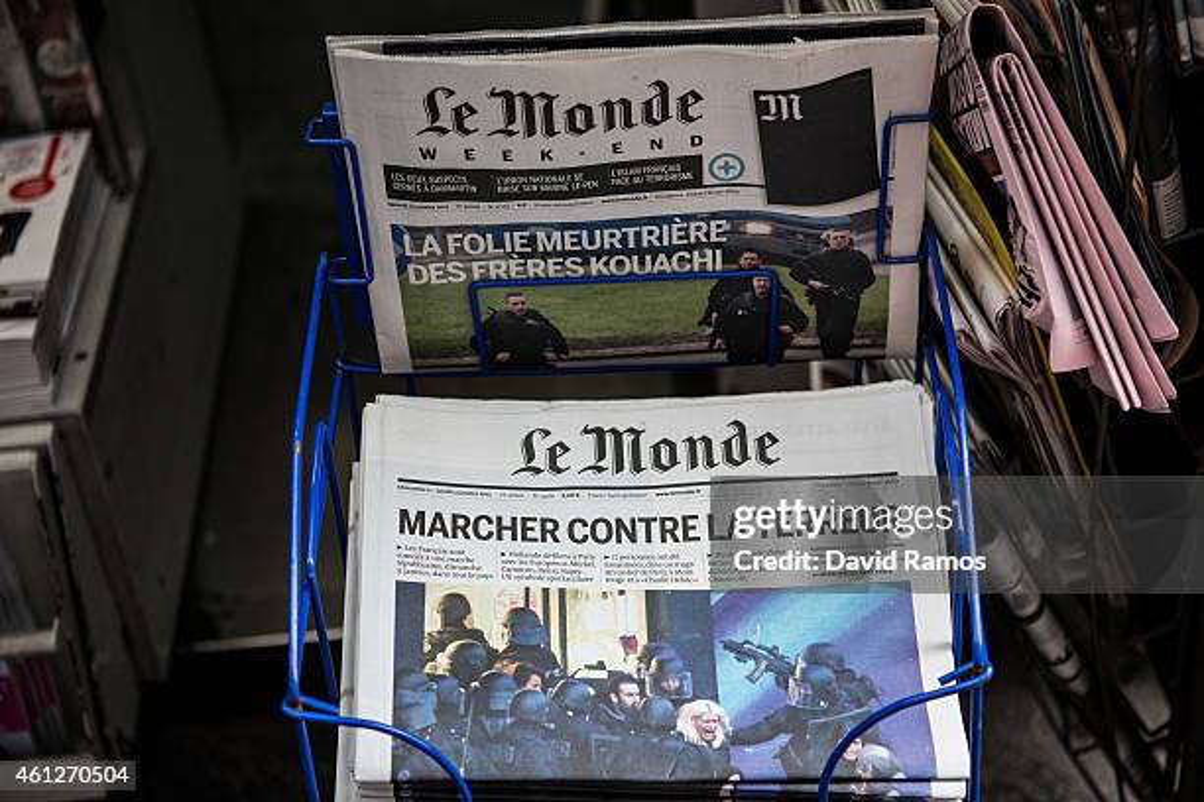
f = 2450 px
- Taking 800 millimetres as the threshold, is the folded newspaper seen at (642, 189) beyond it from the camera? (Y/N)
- Y.
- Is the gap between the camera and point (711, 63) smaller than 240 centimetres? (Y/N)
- Y.
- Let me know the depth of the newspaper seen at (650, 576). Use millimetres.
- 1340 millimetres from the camera.
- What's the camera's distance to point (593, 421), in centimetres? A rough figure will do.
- About 139 centimetres.
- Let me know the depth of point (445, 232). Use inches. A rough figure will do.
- Around 54 inches.
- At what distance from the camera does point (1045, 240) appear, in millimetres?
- About 1283 millimetres.
